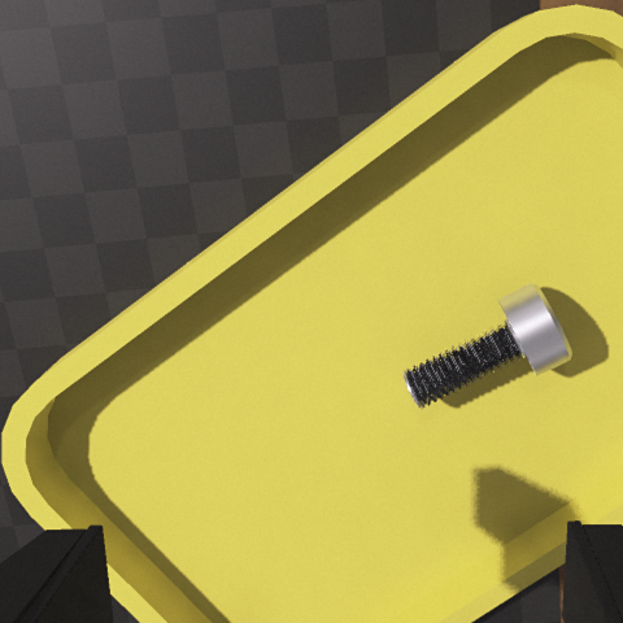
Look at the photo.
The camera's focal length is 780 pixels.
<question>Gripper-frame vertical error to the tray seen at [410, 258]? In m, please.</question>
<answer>0.030 up</answer>
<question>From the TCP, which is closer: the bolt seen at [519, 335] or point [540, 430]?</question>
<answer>bolt seen at [519, 335]</answer>
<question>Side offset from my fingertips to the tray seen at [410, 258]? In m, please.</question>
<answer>0.013 right</answer>
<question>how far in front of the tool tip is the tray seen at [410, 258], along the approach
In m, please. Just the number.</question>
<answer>0.099</answer>
